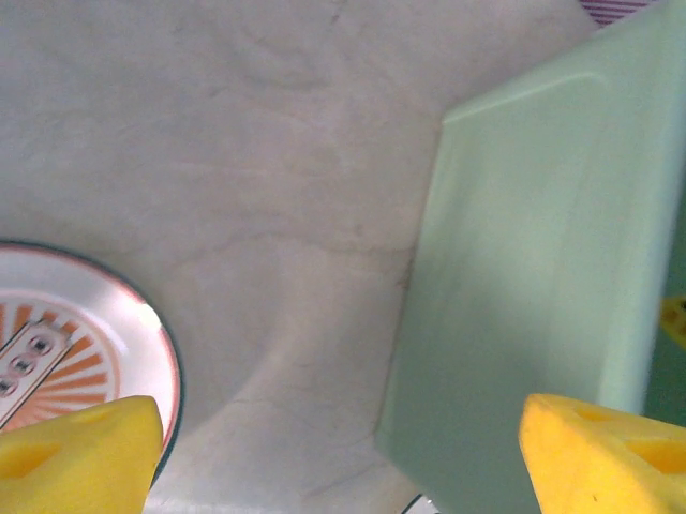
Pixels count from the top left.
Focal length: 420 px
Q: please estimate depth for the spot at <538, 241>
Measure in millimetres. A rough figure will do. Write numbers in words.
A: two hundred twenty-one millimetres
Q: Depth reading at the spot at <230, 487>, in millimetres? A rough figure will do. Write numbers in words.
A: two hundred eighty-seven millimetres
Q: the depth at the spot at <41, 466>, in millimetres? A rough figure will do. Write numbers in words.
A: sixty-four millimetres
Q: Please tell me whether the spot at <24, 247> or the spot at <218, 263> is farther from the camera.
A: the spot at <218, 263>
